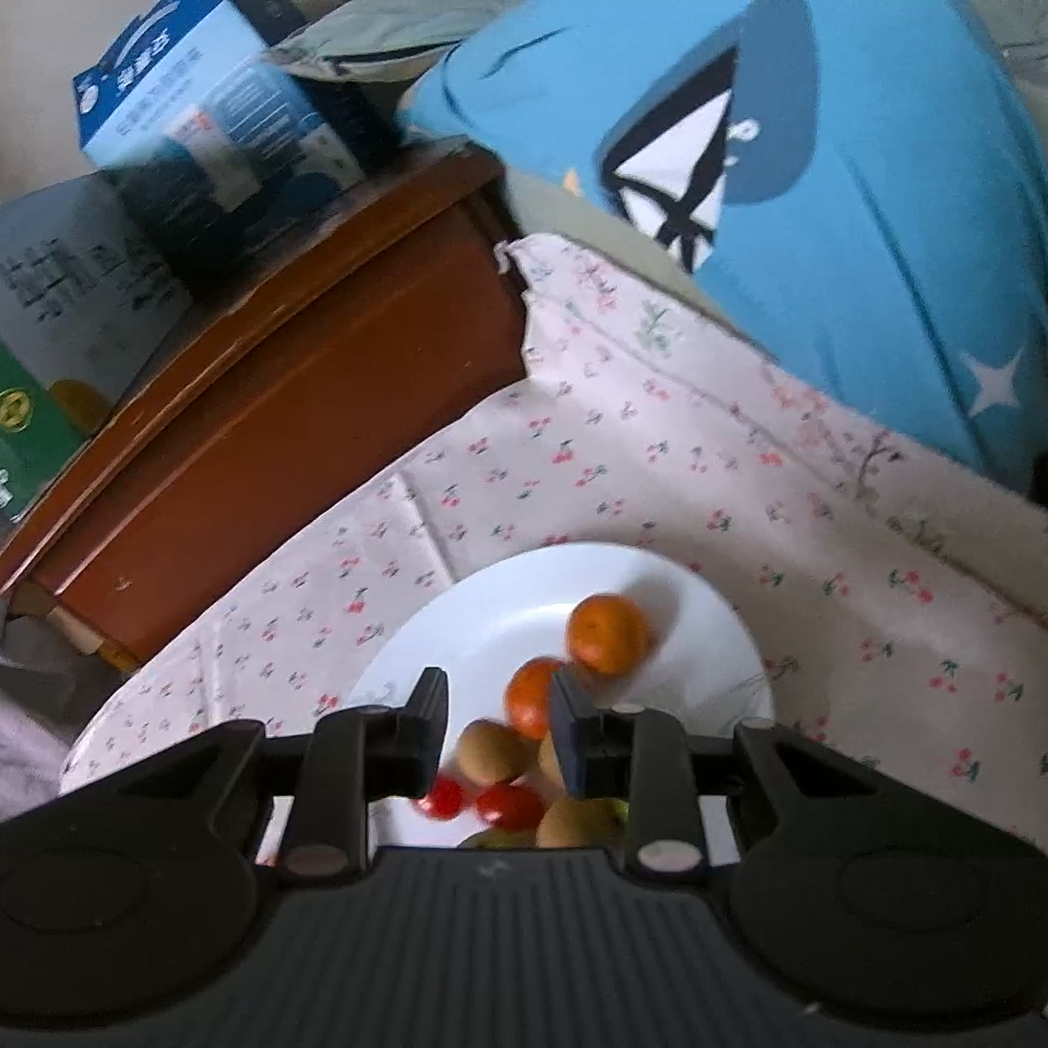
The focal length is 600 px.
Input: Would a 5 centimetres slot accommodate the orange at 609,634 widthwise? Answer yes or no.
Output: yes
Input: Of the orange at 609,634 and the cardboard box at 18,322, which one is farther from the camera?
Output: the cardboard box
Input: Distance from the orange at 609,634 to the cardboard box at 18,322?
Output: 41.4 centimetres
Input: Which is the more faraway one, the cherry-print cloth or the white plate?
Output: the white plate
